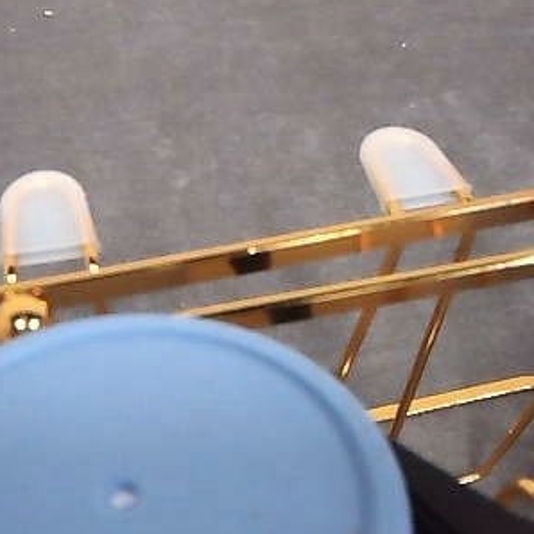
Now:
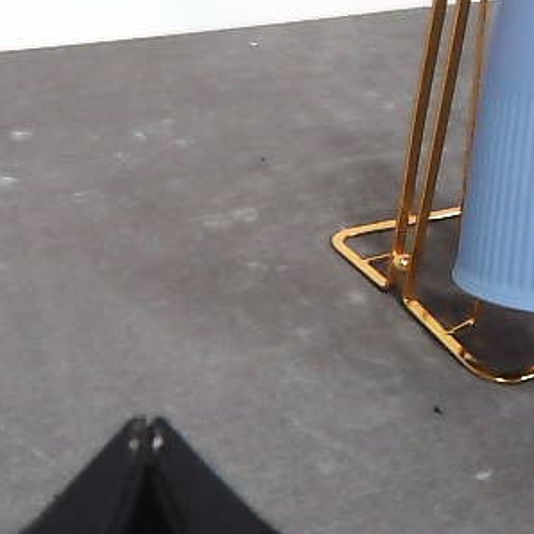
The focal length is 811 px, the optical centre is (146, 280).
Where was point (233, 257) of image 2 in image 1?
out of view
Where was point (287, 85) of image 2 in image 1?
[50, 161]
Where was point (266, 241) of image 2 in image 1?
out of view
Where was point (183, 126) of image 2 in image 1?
out of view
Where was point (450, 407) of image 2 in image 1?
out of view
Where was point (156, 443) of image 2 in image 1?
on the gripper
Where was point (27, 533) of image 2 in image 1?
on the gripper
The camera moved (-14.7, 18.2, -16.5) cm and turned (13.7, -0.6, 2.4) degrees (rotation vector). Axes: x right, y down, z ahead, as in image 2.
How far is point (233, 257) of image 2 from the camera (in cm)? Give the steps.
In image 1: out of view, so can't triangulate
Estimated depth ≈ 39.9 cm
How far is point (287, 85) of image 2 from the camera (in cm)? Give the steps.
In image 1: (50, 161)
Lens distortion: small
Without the rotation = (50, 161) rotated by (-13.7, 0.6, -2.4) degrees = (58, 360)
Parallax in y = 360 - 85 = 275 px
Pixels from centre = 360 - 280 = 80 px
Depth = (focal length · move down - pixels from centre · move ahead) / parallax = (811 · 18.2 - 80 · (-16.5)) / 275 = (14760.2 - (-1320)) / 275 = 16080.2 / 275 = 58.5 cm
